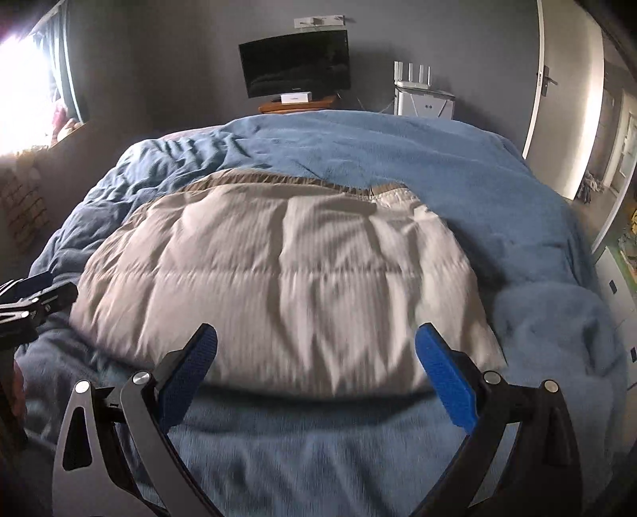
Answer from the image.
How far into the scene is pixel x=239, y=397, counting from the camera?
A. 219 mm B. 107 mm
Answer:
A. 219 mm
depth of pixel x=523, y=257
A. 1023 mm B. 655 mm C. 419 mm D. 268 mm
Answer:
D. 268 mm
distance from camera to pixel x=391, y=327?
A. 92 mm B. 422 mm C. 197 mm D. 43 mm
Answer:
C. 197 mm
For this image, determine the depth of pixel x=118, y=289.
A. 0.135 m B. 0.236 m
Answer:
B. 0.236 m
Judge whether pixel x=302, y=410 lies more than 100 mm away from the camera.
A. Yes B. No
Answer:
A. Yes
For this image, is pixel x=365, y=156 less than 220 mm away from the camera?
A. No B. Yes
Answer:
A. No
